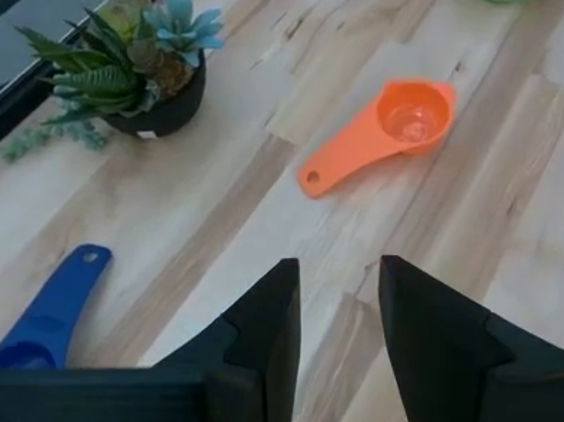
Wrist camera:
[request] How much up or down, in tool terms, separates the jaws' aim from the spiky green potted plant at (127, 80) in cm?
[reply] up 2
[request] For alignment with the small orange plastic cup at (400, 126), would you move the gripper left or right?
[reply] right
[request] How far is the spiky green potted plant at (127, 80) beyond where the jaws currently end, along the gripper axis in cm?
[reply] 23
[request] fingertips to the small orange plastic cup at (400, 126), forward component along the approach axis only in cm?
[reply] 28
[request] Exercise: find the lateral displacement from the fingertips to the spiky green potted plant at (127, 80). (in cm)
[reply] left 13
